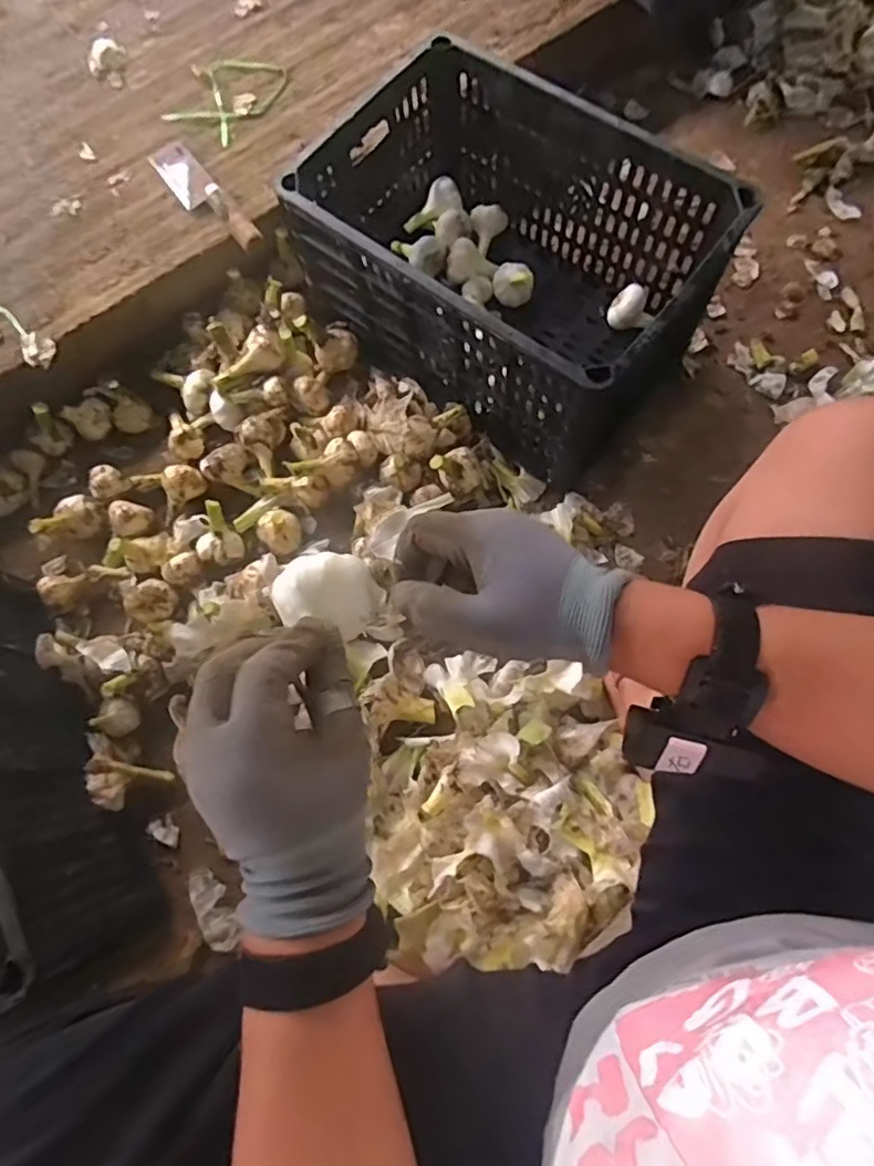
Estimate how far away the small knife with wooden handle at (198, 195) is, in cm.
81.2
